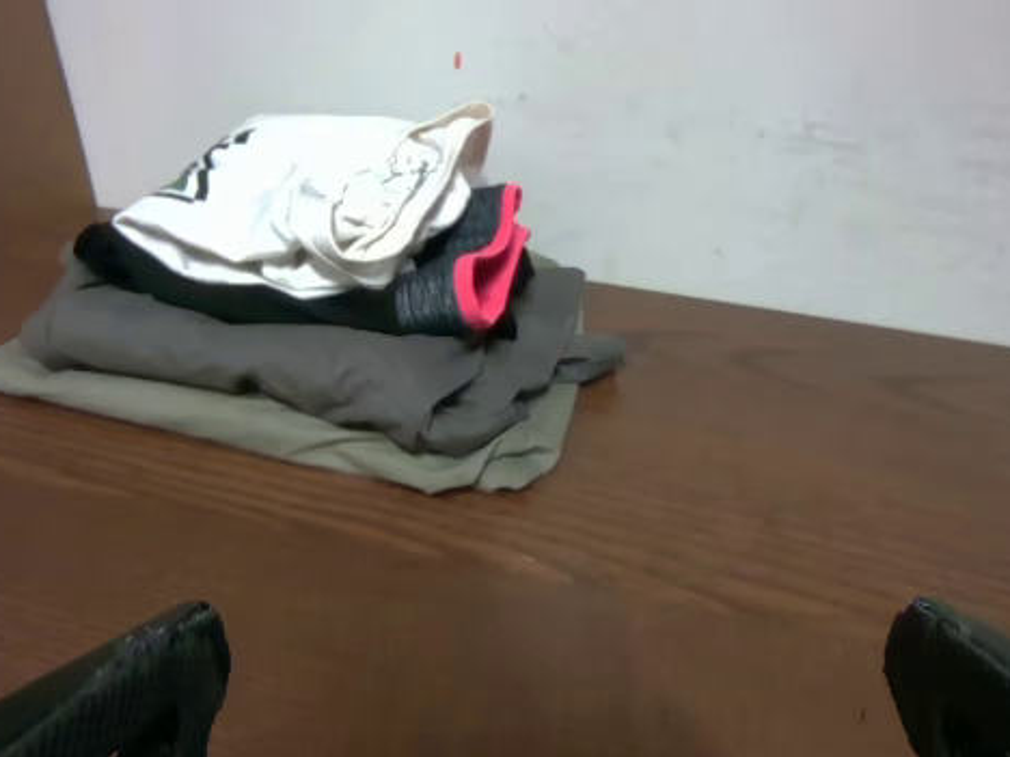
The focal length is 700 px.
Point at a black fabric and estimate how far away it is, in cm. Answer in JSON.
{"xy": [406, 309], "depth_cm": 37.3}
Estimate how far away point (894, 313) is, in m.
0.601
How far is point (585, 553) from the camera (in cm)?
34.1
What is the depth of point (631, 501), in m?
0.375
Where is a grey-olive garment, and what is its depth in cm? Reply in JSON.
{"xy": [439, 391], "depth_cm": 34.7}
